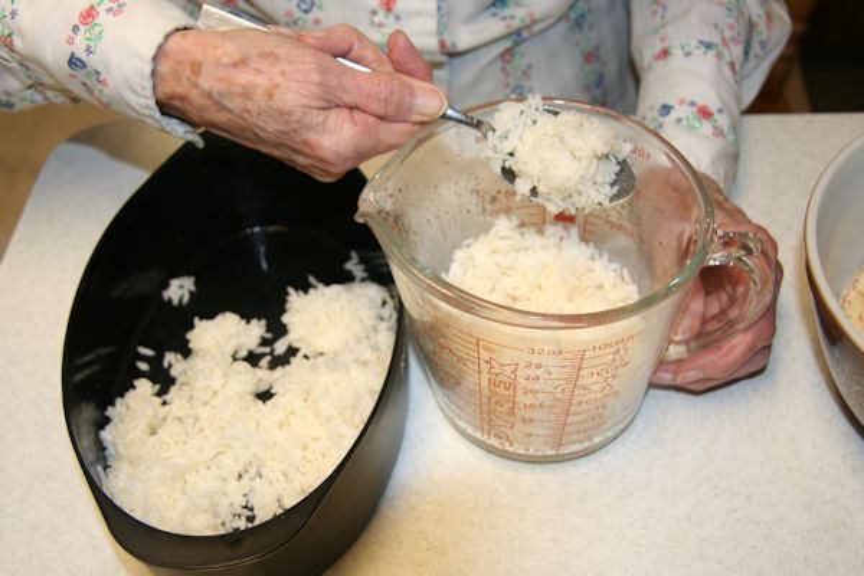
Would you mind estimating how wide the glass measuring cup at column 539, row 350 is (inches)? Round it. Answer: 6 inches.
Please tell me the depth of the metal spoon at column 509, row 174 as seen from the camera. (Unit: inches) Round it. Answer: 21 inches.
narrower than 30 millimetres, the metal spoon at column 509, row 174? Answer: Nope.
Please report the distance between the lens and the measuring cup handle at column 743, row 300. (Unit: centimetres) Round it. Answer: 52 centimetres.
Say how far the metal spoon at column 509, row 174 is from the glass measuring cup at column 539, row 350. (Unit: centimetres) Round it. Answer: 10 centimetres.
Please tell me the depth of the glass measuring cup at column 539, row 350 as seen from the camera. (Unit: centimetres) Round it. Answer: 48 centimetres.
